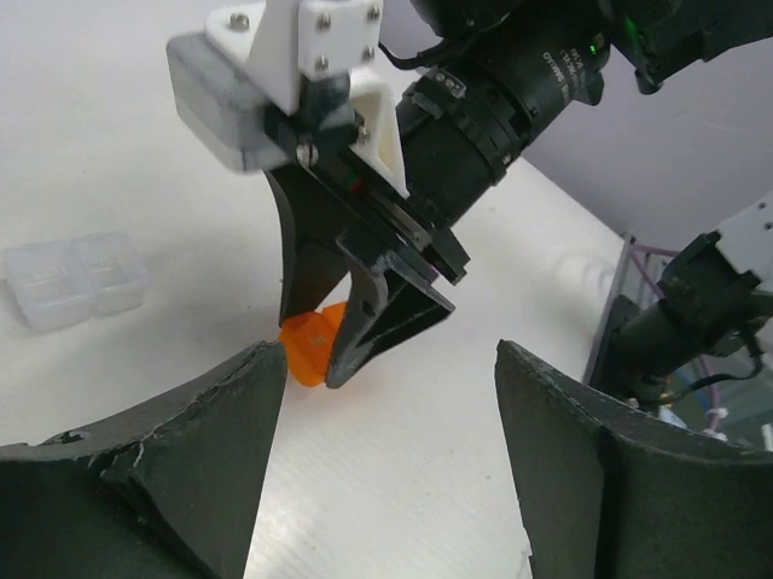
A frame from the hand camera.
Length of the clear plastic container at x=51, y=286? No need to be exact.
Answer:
0.04 m
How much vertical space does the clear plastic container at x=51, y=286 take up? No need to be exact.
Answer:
0.02 m
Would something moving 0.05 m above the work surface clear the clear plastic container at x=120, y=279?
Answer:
yes
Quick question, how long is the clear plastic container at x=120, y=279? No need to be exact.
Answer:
0.04 m
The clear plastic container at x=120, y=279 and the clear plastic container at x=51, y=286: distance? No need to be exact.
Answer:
0.03 m
